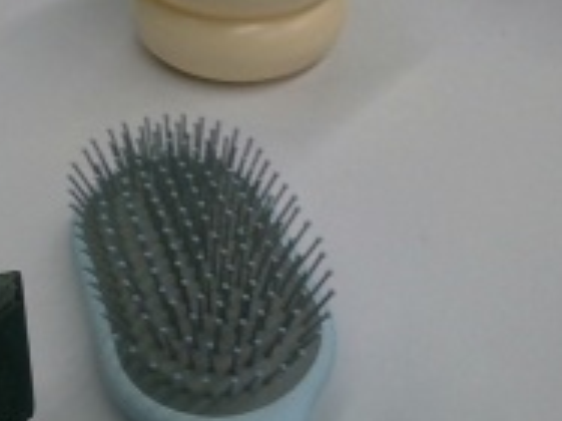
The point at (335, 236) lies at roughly 25.0 cm from the camera.
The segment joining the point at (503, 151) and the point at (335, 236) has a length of 9.3 cm.
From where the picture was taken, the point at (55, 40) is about 33.0 cm away.
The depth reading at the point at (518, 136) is 29.8 cm.
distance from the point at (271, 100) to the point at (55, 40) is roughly 11.7 cm
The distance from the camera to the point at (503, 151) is 29.0 cm.
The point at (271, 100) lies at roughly 30.5 cm from the camera.
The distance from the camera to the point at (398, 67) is 33.1 cm.
